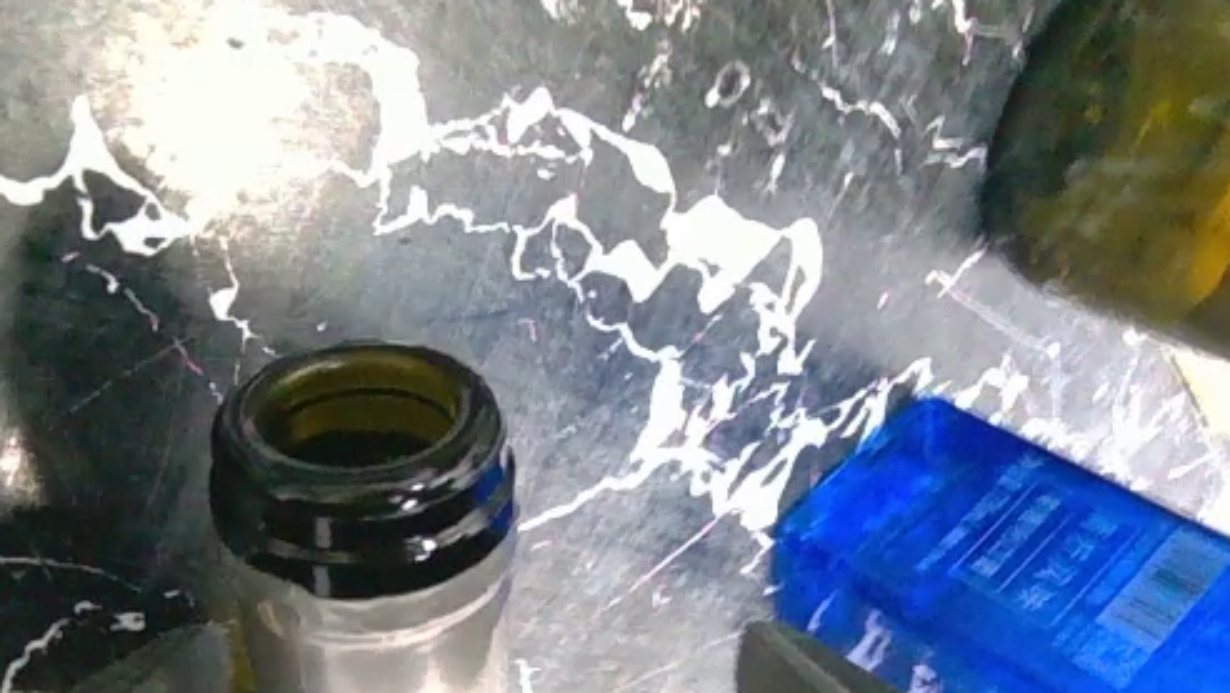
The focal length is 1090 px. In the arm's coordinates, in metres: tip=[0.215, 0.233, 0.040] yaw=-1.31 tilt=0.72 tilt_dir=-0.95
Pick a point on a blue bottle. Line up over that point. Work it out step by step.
Blue bottle: pixel (1153, 636)
Going straight down, the gripper lands at: (371, 546)
Gap right in the picture ≈ 0.123 m
Gap up in the picture ≈ -0.038 m
Picture right, in the arm's axes = (cos(yaw), sin(yaw)) = (cos(-1.31), sin(-1.31)) = (0.258, -0.966)
Picture up, in the arm's axes = (-sin(yaw), cos(yaw)) = (0.966, 0.258)
Move = gap right × picture right + gap up × picture up = 0.123 × (0.258, -0.966) + (-0.038) × (0.966, 0.258) = (-0.005, -0.129) m
Goal = tip + move = (0.215, 0.233) + (-0.005, -0.129) = (0.210, 0.104) m
Length of the move = √((-0.005)² + (-0.129)²) = 0.129 m
Lined up already (within 0.02 m)? 0.129 ≥ 0.02, so no
